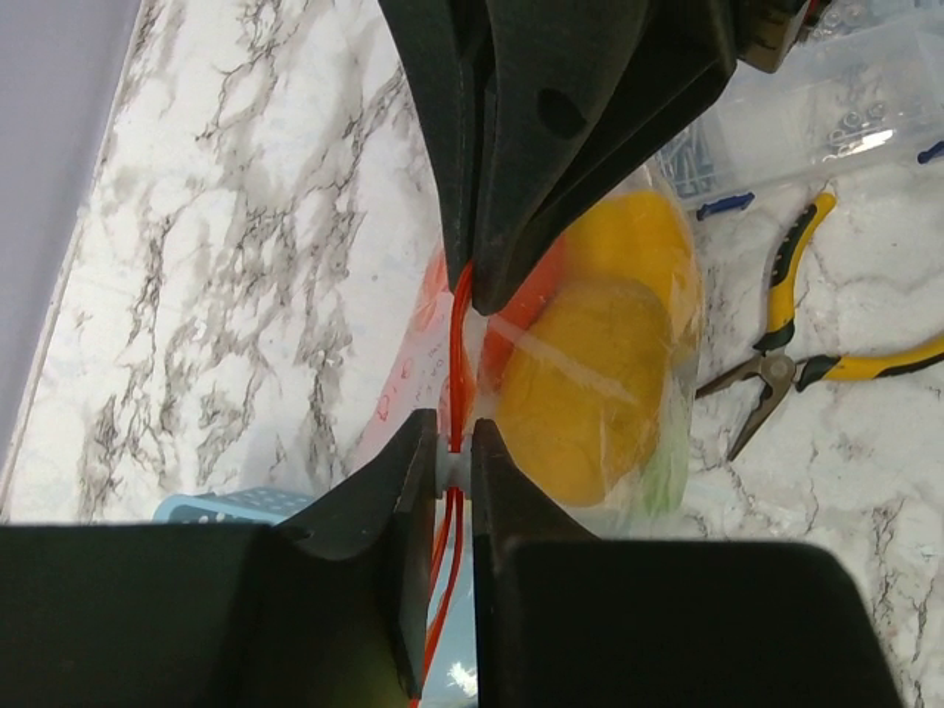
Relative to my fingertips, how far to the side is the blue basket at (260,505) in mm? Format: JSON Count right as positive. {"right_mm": -123}
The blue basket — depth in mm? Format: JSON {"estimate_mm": 346}
